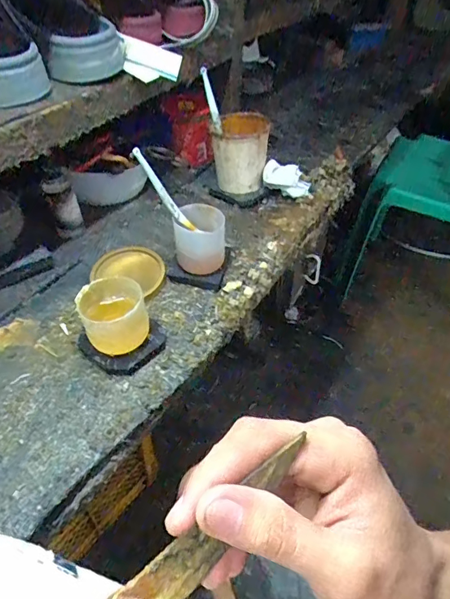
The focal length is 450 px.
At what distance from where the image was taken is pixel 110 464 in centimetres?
43.1

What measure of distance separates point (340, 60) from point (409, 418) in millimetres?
878

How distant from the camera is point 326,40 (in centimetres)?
71.0

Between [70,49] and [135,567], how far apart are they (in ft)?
1.835

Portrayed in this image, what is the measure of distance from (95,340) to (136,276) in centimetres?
13.7

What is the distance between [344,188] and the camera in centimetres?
74.1

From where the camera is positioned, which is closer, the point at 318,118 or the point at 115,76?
the point at 115,76

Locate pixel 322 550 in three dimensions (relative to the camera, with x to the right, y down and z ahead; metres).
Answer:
(0.038, 0.099, 0.176)

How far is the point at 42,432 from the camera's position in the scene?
1.432 ft

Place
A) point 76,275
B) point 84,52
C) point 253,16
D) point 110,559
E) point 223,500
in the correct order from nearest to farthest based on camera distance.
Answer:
point 223,500
point 110,559
point 84,52
point 76,275
point 253,16

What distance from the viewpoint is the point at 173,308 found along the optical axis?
55.6 cm

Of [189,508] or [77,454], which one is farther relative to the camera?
[77,454]

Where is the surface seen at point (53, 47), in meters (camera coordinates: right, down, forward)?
(-0.195, -0.288, 0.508)

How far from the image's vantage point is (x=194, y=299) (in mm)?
563

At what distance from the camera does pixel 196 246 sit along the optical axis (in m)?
0.551

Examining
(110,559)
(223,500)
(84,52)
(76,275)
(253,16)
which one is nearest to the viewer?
(223,500)

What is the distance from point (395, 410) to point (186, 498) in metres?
1.102

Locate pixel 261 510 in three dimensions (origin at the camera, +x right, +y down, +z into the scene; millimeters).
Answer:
(15, 85, 178)

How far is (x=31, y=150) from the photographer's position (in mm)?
482

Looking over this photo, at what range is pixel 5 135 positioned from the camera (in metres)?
0.456

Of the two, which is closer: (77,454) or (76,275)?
(77,454)

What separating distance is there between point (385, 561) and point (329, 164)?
0.629 metres

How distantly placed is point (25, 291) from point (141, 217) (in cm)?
21.1
